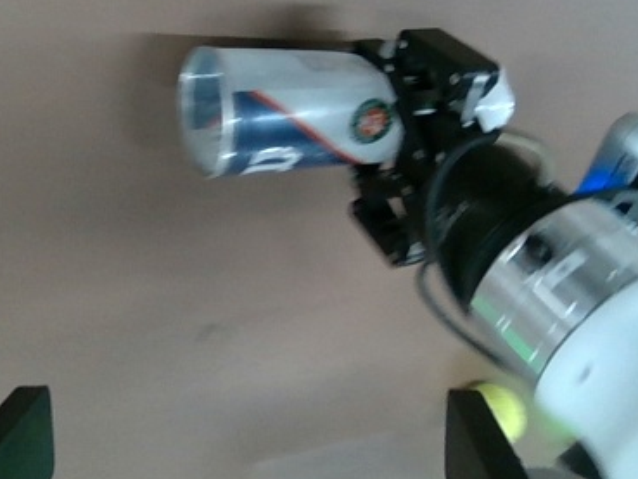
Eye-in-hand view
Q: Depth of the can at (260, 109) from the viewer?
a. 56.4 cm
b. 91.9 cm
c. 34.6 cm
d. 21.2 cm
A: c
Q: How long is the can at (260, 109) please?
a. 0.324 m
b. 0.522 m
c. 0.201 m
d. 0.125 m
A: d
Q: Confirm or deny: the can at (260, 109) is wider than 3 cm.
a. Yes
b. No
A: a
